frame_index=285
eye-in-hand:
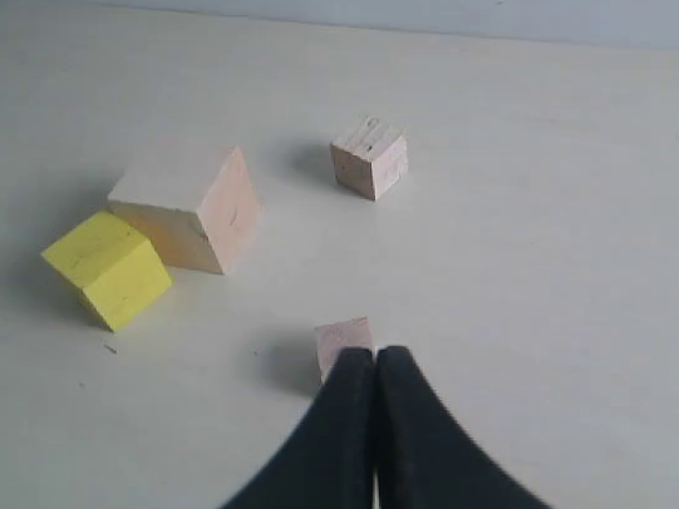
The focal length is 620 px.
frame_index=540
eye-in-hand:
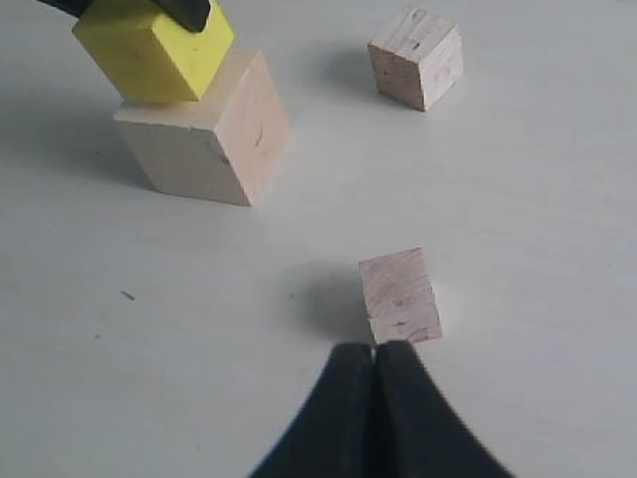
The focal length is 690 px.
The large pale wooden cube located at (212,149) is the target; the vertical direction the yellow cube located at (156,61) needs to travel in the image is down.
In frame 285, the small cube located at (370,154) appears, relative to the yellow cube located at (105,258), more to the right.
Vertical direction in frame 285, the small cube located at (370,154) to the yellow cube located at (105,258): down.
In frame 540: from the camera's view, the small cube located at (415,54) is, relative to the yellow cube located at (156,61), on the right.
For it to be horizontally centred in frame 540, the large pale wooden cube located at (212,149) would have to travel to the right.
